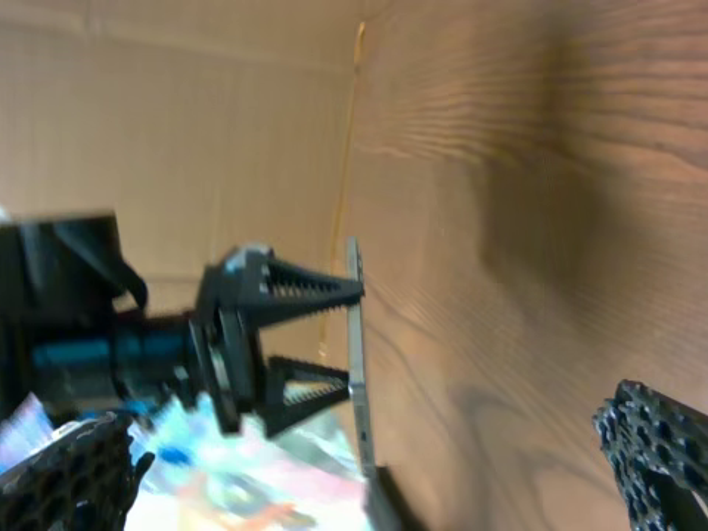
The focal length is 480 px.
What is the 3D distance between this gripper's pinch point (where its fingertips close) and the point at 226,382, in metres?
0.205

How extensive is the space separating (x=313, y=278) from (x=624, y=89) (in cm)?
22.2

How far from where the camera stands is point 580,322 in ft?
1.022

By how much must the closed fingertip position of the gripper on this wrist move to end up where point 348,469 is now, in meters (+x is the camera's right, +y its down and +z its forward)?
(-0.010, 0.415, 0.958)

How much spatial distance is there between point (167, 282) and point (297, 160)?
0.310m

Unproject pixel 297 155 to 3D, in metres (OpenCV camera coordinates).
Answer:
(-0.098, -0.190, 0.828)

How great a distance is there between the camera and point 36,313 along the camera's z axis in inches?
10.69

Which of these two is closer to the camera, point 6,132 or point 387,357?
point 387,357

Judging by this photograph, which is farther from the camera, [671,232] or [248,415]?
[248,415]

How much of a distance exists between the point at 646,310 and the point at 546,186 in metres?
0.119

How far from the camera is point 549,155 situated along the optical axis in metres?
0.347

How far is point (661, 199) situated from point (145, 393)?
0.315 meters

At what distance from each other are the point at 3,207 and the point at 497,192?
735 millimetres

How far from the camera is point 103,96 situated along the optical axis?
0.721 metres

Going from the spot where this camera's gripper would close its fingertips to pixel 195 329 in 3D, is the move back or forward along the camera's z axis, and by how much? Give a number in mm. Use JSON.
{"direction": "forward", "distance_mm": 170}

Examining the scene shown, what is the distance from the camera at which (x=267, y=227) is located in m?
0.850

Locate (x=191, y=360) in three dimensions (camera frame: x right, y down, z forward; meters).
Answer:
(-0.097, 0.057, 0.285)

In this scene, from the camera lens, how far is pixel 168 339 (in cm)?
28.9

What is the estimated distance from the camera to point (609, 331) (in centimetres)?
28.9

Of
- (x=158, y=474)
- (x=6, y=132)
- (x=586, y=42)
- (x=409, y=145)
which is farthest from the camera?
(x=158, y=474)

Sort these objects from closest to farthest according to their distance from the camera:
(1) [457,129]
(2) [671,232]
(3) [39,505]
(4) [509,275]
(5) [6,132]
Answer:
1. (3) [39,505]
2. (2) [671,232]
3. (4) [509,275]
4. (1) [457,129]
5. (5) [6,132]

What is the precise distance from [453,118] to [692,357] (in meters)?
0.324

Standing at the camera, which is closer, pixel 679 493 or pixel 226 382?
pixel 679 493

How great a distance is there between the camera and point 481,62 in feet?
1.449

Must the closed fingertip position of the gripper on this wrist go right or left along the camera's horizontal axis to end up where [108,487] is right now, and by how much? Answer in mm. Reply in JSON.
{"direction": "left", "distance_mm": 44}

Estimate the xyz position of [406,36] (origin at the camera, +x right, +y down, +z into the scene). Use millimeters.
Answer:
(68, -296, 615)

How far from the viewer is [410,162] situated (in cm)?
58.3
